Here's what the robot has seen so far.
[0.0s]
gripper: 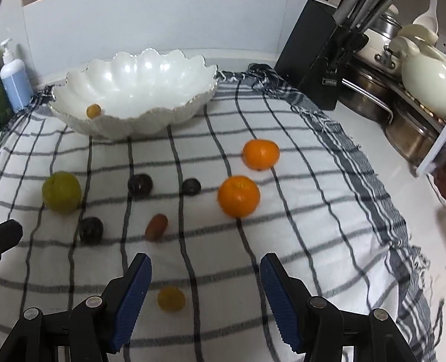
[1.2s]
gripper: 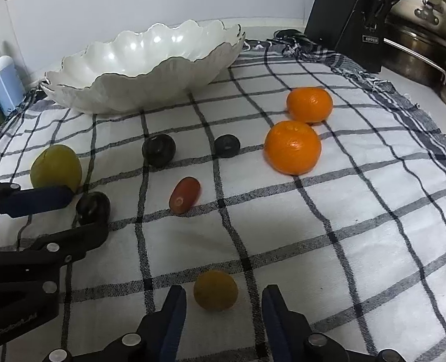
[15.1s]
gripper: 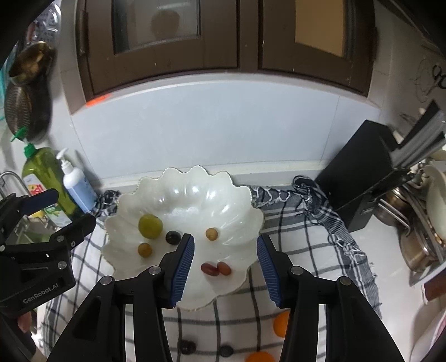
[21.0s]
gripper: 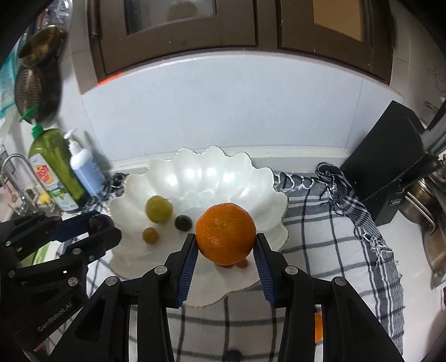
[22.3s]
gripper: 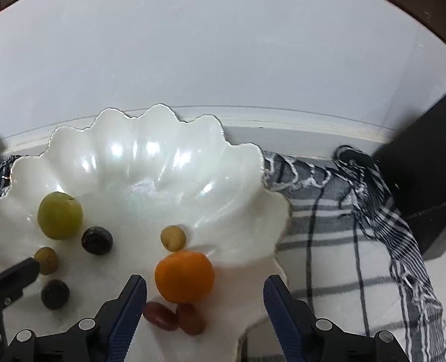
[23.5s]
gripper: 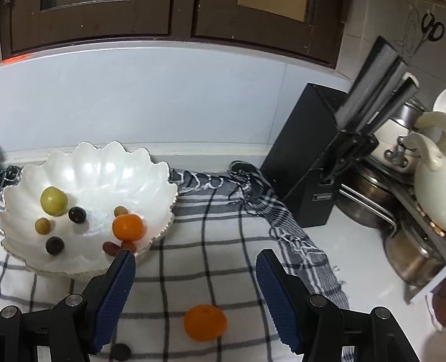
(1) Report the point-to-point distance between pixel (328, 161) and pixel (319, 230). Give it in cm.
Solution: 14.7 centimetres
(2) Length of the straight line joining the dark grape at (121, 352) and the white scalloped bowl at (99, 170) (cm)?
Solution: 31.5 centimetres
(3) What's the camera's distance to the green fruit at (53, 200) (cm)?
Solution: 29.7 centimetres
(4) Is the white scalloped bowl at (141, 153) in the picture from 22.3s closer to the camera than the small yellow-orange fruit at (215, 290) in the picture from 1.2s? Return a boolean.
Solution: False
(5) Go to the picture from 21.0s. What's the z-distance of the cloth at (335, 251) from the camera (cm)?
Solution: 23.3 centimetres
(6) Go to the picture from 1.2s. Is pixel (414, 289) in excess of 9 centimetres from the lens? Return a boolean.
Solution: True
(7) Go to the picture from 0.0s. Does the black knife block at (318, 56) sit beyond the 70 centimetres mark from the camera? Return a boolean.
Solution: False
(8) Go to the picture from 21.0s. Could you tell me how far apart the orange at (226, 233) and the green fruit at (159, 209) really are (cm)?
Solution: 19.1 centimetres
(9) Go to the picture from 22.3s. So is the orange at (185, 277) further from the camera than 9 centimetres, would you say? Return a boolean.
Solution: True
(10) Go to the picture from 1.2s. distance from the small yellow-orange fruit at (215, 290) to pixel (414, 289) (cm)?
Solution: 13.1 centimetres
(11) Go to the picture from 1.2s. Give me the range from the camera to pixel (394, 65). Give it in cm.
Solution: 41.6 centimetres
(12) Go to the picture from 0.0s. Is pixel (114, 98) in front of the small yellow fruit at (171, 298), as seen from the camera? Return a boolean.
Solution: False
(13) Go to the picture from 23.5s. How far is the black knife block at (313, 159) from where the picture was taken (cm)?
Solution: 33.8 centimetres
